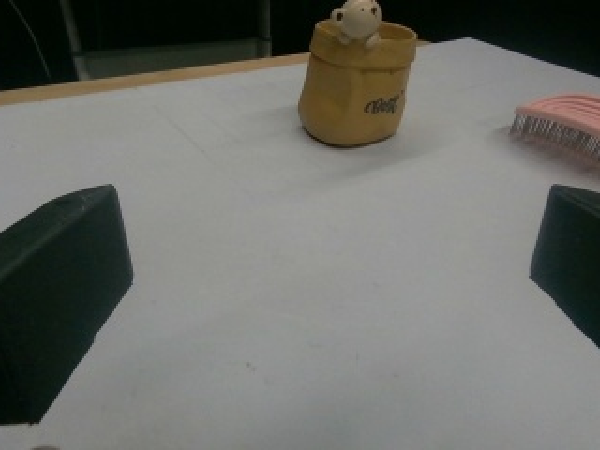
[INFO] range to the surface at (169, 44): 161.7 cm.
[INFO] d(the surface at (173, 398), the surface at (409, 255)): 13.3 cm.
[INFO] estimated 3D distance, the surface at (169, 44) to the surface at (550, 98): 159.5 cm.
